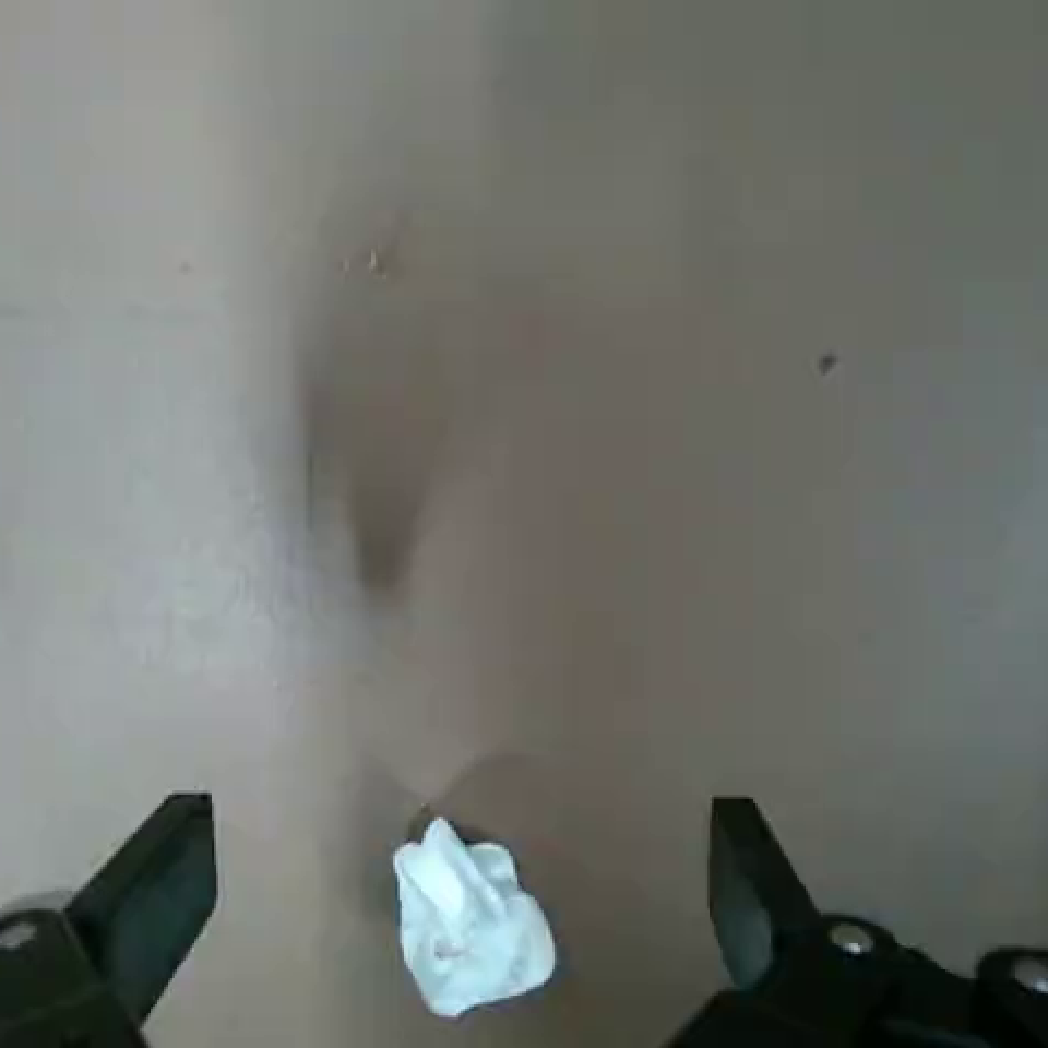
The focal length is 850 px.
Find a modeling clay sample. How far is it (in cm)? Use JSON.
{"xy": [472, 924], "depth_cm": 20.7}
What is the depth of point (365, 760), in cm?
21.0
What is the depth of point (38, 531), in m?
0.19
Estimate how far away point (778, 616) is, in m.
0.20
